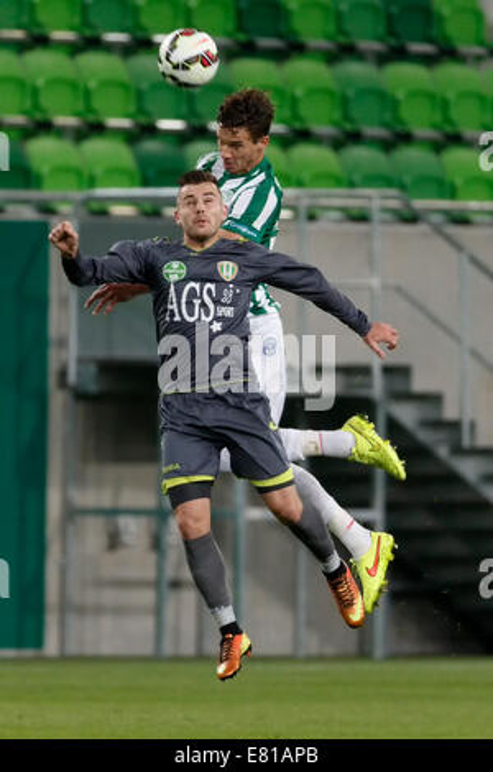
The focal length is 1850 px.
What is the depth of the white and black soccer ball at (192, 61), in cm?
845.3
